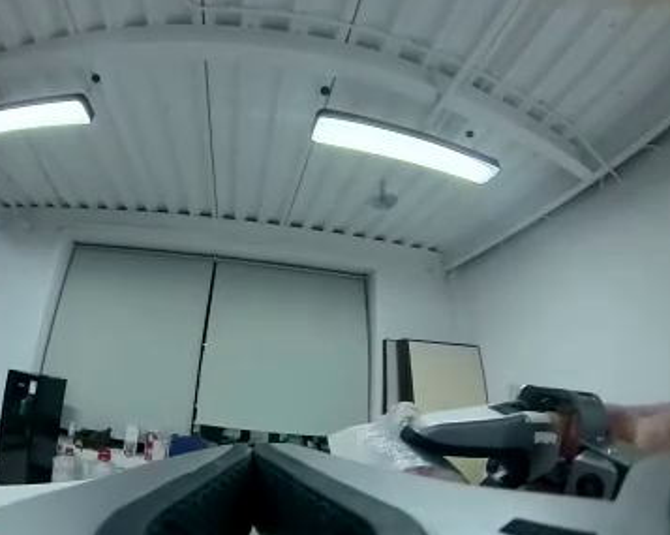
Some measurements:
Quick check: how far is point <415, 286> from point <181, 124> (metres)?
Answer: 3.1
Given point <426, 365> and point <280, 177>, return the one closer to the camera.
Answer: point <280, 177>
Kindly provide the distance between point <280, 177> and point <252, 333>. Answer in metres.
Answer: 1.7
